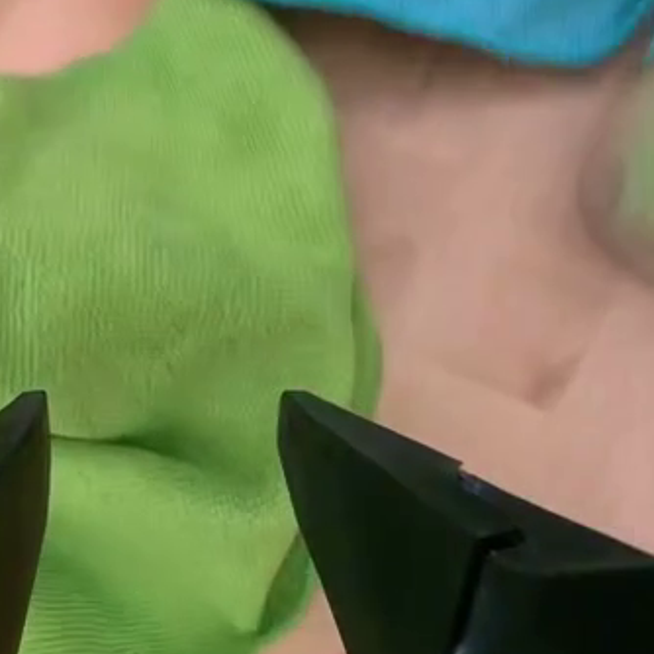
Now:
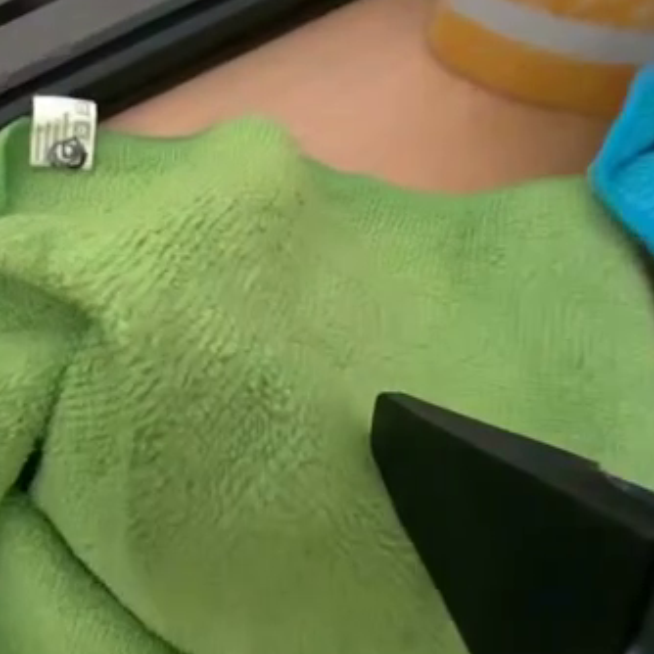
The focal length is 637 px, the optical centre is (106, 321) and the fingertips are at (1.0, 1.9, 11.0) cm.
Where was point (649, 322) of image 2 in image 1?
[268, 33]
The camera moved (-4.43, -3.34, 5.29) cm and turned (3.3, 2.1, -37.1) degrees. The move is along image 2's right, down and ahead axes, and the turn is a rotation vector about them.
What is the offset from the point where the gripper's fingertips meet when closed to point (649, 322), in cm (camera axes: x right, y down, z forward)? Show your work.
Match in image 1: (268, 33)
Lens distortion: small
Without the rotation = (268, 33) rotated by (-3.3, -2.1, 37.1) degrees = (367, 220)
Parallax in x = 367 - 649 = -282 px
Pixels from centre = 367 - 106 = 261 px
Depth = (focal length * move right - pixels from centre * move ahead) / parallax = (637 * (-4.43) - 261 * 5.29) / (-282) = (-2821.91 - 1380.69) / (-282) = -4202.6 / (-282) = 14.9 cm
Right of the camera: about 12.9 cm
Down from the camera: about 0.0 cm
Offset = (right, down, depth) - fingertips = (12.9, 0.0, 14.9) - (1.0, 1.9, 11.0) = (11.9, -1.9, 3.9) cm
If I closed now, would that point be between the fingertips? no
